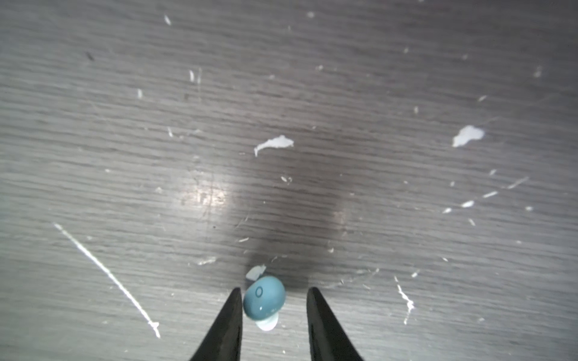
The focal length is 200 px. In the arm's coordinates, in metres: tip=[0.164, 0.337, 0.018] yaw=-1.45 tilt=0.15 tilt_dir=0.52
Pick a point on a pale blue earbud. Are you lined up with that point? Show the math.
Pale blue earbud: pixel (263, 298)
Spot straight below the gripper: (279, 297)
Gap right in the picture ≈ -0.006 m
Gap up in the picture ≈ 0.005 m
Picture right, in the arm's axes = (cos(yaw), sin(yaw)) = (cos(-1.45), sin(-1.45)) = (0.121, -0.993)
Picture up, in the arm's axes = (-sin(yaw), cos(yaw)) = (0.993, 0.121)
Move = gap right × picture right + gap up × picture up = -0.006 × (0.121, -0.993) + 0.005 × (0.993, 0.121) = (0.004, 0.007) m
Goal = tip + move = (0.164, 0.337) + (0.004, 0.007) = (0.168, 0.344) m
Length of the move = √(0.004² + 0.007²) = 0.008 m
Lined up (within 0.02 m)? 0.008 < 0.02, so yes
